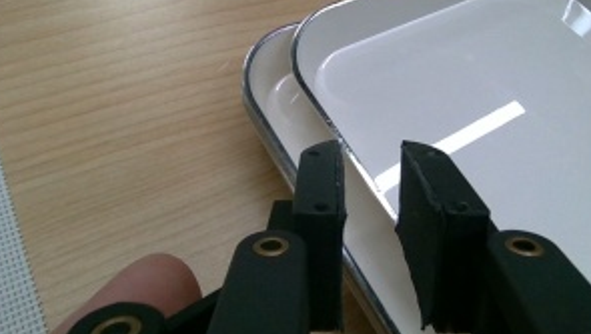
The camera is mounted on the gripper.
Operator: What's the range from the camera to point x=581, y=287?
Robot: About 5.8 centimeters.
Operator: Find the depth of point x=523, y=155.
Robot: It's about 16.7 centimeters away.
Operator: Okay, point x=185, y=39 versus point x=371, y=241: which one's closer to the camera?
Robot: It's point x=371, y=241.
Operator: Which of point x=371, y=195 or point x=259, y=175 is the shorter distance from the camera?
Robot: Point x=371, y=195 is the nearer one.
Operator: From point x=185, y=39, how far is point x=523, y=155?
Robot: Roughly 14.6 centimeters.
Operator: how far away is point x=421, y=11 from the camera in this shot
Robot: I'd say 19.4 centimeters.
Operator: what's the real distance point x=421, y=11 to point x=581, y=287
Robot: ~16.4 centimeters
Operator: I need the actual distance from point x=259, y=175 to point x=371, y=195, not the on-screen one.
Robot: They're about 4.4 centimeters apart.
